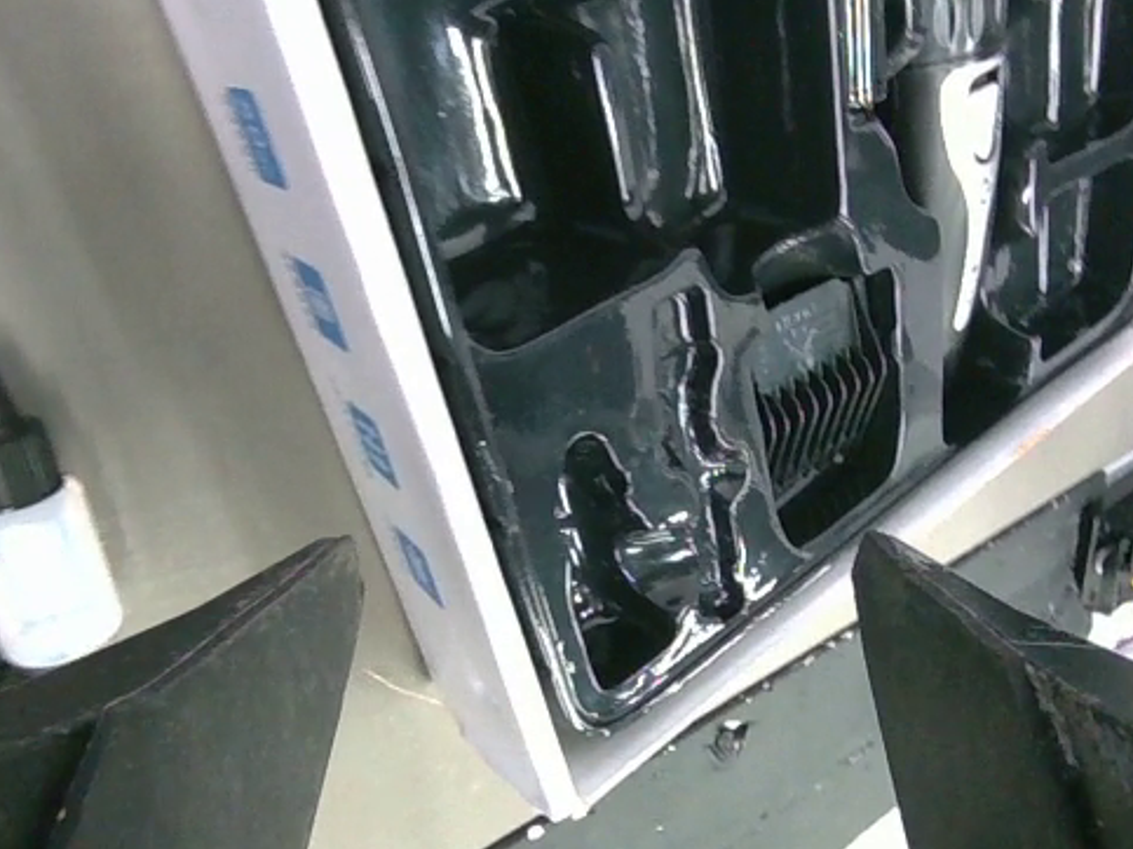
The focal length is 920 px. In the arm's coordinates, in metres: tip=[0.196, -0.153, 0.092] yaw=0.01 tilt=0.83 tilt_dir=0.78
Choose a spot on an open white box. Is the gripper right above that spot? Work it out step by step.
Open white box: pixel (341, 383)
Spot straight below the gripper: (515, 509)
Error right in the image ~ -0.020 m
Error up in the image ~ 0.021 m
Image right, in the arm's axes = (cos(yaw), sin(yaw)) = (cos(0.01), sin(0.01)) = (1.000, 0.010)
Image up, in the arm's axes = (-sin(yaw), cos(yaw)) = (-0.010, 1.000)
Move = error right * image right + error up * image up = -0.020 * (1.000, 0.010) + 0.021 * (-0.010, 1.000) = (-0.020, 0.021) m
Target = tip + move = (0.196, -0.153) + (-0.020, 0.021) = (0.176, -0.132) m
Distance to move = sqrt((-0.020)**2 + 0.021**2) = 0.029 m
Lined up (within 0.02 m)? 0.029 >= 0.02, so no
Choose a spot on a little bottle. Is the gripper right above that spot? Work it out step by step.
Little bottle: pixel (19, 547)
Spot straight below the gripper: (515, 509)
Error right in the image ~ -0.076 m
Error up in the image ~ 0.000 m
Image right, in the arm's axes = (cos(yaw), sin(yaw)) = (cos(0.01), sin(0.01)) = (1.000, 0.010)
Image up, in the arm's axes = (-sin(yaw), cos(yaw)) = (-0.010, 1.000)
Move = error right * image right + error up * image up = -0.076 * (1.000, 0.010) + 0.000 * (-0.010, 1.000) = (-0.076, -0.001) m
Target = tip + move = (0.196, -0.153) + (-0.076, -0.001) = (0.120, -0.154) m
Distance to move = sqrt((-0.076)**2 + (-0.001)**2) = 0.076 m
Lined up (within 0.02 m)? 0.076 >= 0.02, so no
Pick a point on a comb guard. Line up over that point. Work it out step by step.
Comb guard: pixel (817, 383)
Spot straight below the gripper: (515, 509)
Error right in the image ~ 0.095 m
Error up in the image ~ 0.006 m
Image right, in the arm's axes = (cos(yaw), sin(yaw)) = (cos(0.01), sin(0.01)) = (1.000, 0.010)
Image up, in the arm's axes = (-sin(yaw), cos(yaw)) = (-0.010, 1.000)
Move = error right * image right + error up * image up = 0.095 * (1.000, 0.010) + 0.006 * (-0.010, 1.000) = (0.095, 0.007) m
Target = tip + move = (0.196, -0.153) + (0.095, 0.007) = (0.291, -0.146) m
Distance to move = sqrt(0.095**2 + 0.007**2) = 0.095 m
Lined up before the move (within 0.02 m)? 0.095 >= 0.02, so no
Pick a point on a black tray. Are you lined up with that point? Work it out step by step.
Black tray: pixel (540, 160)
Spot straight below the gripper: (515, 509)
Error right in the image ~ 0.033 m
Error up in the image ~ 0.060 m
Image right, in the arm's axes = (cos(yaw), sin(yaw)) = (cos(0.01), sin(0.01)) = (1.000, 0.010)
Image up, in the arm's axes = (-sin(yaw), cos(yaw)) = (-0.010, 1.000)
Move = error right * image right + error up * image up = 0.033 * (1.000, 0.010) + 0.060 * (-0.010, 1.000) = (0.032, 0.060) m
Target = tip + move = (0.196, -0.153) + (0.032, 0.060) = (0.228, -0.093) m
Distance to move = sqrt(0.032**2 + 0.060**2) = 0.068 m
Lined up (within 0.02 m)? 0.068 >= 0.02, so no
